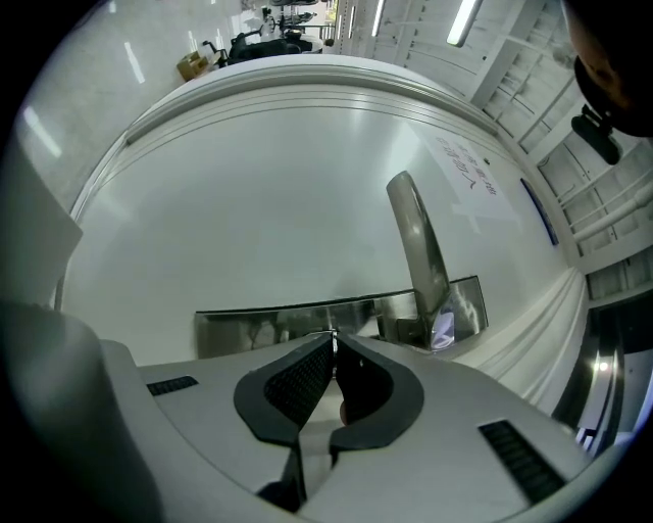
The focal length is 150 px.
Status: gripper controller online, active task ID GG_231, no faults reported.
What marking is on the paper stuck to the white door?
The paper has red characters and an arrow-like mark printed on it.
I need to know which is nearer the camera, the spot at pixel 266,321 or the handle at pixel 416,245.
The handle
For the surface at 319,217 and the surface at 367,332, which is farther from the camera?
The surface at 319,217
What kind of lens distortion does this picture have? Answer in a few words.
Strong fisheye curvature, dark corners
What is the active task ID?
The active task ID is GG_231.
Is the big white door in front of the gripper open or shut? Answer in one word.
Shut
